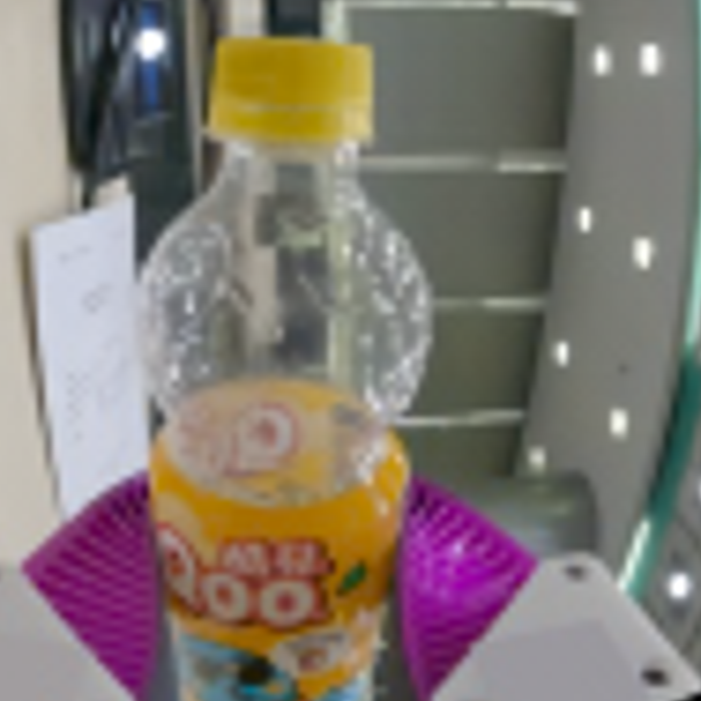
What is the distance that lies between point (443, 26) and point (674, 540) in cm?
418.4

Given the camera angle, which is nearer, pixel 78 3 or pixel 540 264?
pixel 78 3

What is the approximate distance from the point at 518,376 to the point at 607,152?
2.698 metres

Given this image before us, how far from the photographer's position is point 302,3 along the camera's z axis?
161.21 inches

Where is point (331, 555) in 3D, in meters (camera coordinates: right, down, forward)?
(-0.002, 0.036, 0.110)

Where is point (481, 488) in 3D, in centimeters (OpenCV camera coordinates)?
(105.9, 113.8, 514.1)

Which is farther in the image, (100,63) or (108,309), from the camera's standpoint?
(108,309)

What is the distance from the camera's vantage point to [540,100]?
508.3 centimetres

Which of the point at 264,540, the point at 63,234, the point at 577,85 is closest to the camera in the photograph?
the point at 264,540

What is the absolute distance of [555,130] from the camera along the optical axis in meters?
5.224

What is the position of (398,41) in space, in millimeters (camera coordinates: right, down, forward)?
(434, -2435, 4783)

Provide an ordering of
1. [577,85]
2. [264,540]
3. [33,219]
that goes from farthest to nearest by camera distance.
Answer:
1. [577,85]
2. [33,219]
3. [264,540]

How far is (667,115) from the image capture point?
3.492 meters

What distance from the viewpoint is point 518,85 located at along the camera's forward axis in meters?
5.004

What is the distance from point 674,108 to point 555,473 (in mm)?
3287

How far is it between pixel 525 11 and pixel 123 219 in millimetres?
5111

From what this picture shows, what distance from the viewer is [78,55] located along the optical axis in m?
0.456

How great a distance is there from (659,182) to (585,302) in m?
1.550

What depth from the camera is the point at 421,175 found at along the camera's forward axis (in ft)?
17.711

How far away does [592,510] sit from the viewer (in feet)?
16.253

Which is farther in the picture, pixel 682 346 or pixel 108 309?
pixel 682 346

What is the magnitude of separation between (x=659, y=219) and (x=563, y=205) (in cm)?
180.2

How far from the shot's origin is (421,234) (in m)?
5.687
